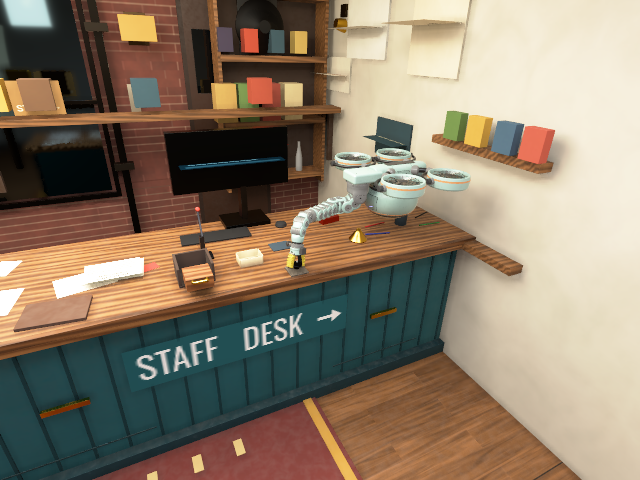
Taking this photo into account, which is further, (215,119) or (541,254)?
(215,119)

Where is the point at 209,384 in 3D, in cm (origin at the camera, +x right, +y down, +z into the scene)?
(-62.8, 82.1, 219.1)

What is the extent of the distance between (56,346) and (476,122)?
7.801 feet

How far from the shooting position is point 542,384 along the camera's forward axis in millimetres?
2238

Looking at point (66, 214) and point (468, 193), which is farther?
point (66, 214)

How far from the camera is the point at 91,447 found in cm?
201.6

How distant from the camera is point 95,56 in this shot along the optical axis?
3151 mm

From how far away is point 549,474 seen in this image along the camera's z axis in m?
2.14

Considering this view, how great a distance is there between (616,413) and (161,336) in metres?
2.27

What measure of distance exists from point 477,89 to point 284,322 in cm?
178.5

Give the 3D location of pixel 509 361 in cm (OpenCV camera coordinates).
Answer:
(119.3, 76.5, 242.7)

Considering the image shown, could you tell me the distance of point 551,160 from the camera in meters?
1.96

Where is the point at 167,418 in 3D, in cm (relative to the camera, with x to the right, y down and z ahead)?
(-85.4, 99.9, 215.8)

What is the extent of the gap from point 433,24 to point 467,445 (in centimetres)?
262.0

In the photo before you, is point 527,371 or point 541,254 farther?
point 527,371

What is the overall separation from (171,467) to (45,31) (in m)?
3.21

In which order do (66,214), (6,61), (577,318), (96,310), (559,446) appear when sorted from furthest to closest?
(66,214), (6,61), (559,446), (577,318), (96,310)

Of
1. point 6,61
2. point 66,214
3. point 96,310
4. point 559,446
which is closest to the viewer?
point 96,310

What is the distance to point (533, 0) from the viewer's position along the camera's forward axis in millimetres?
1904

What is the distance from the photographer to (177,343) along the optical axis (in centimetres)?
196.6

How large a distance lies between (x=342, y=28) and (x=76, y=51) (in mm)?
2145

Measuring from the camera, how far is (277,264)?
2.11 meters

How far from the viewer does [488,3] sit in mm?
2128
